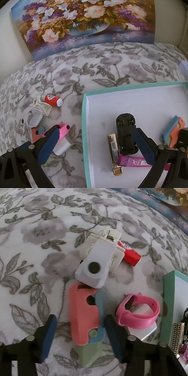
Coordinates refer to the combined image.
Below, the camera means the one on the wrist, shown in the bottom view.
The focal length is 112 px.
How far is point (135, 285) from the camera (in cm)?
15.6
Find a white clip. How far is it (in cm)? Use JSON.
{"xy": [94, 265], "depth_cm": 10.6}
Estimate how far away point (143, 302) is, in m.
0.134
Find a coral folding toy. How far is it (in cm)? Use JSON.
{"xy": [83, 318], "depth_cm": 11.7}
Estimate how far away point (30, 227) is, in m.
0.161
